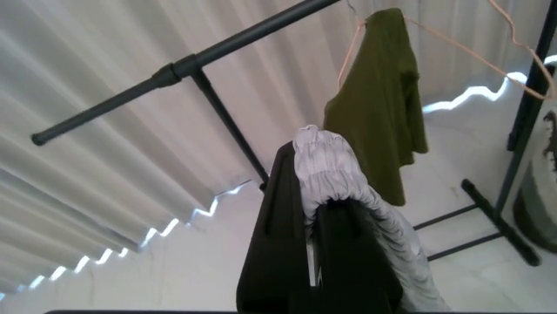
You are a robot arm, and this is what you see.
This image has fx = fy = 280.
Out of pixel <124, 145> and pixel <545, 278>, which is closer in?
pixel <545, 278>

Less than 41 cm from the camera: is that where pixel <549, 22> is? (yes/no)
no

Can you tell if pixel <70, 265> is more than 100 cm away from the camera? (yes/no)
yes

